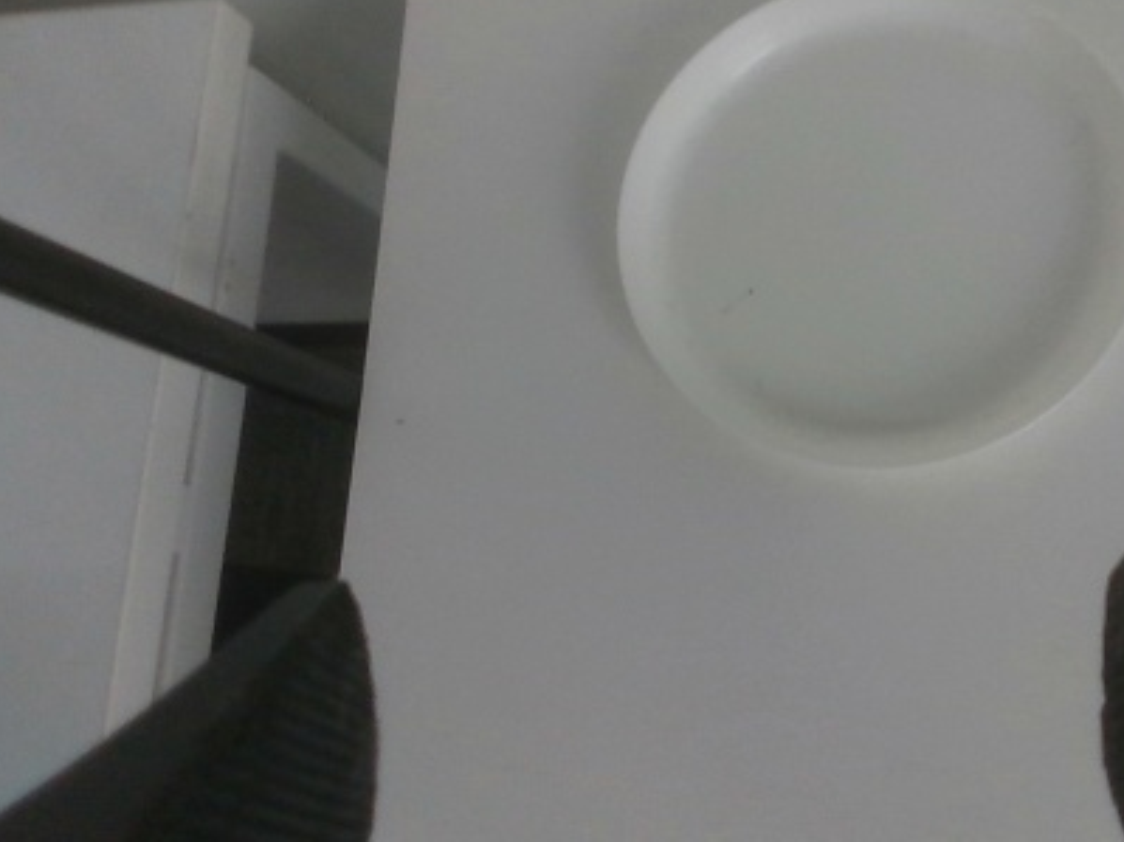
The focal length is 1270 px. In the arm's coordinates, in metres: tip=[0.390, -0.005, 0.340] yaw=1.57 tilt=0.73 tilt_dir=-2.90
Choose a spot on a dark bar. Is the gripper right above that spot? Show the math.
Dark bar: pixel (60, 283)
Where the gripper would land: (950, 719)
Gap right in the image ≈ -0.217 m
Gap up in the image ≈ 0.120 m
Image right, in the arm's axes = (cos(yaw), sin(yaw)) = (cos(1.57), sin(1.57)) = (0.001, 1.000)
Image up, in the arm's axes = (-sin(yaw), cos(yaw)) = (-1.000, 0.001)
Move = gap right × image right + gap up × image up = -0.217 × (0.001, 1.000) + 0.120 × (-1.000, 0.001) = (-0.120, -0.217) m
Goal = tip + move = (0.390, -0.005) + (-0.120, -0.217) = (0.270, -0.222) m
Distance to move = √((-0.120)² + (-0.217)²) = 0.248 m
Lined up (within 0.02 m)? 0.248 ≥ 0.02, so no
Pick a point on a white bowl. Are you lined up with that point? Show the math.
White bowl: pixel (888, 215)
Where the gripper would land: (950, 719)
Gap right in the image ≈ -0.004 m
Gap up in the image ≈ 0.174 m
Image right, in the arm's axes = (cos(yaw), sin(yaw)) = (cos(1.57), sin(1.57)) = (0.001, 1.000)
Image up, in the arm's axes = (-sin(yaw), cos(yaw)) = (-1.000, 0.001)
Move = gap right × image right + gap up × image up = -0.004 × (0.001, 1.000) + 0.174 × (-1.000, 0.001) = (-0.174, -0.004) m
Goal = tip + move = (0.390, -0.005) + (-0.174, -0.004) = (0.216, -0.009) m
Distance to move = √((-0.174)² + (-0.004)²) = 0.174 m
Lined up (within 0.02 m)? 0.174 ≥ 0.02, so no
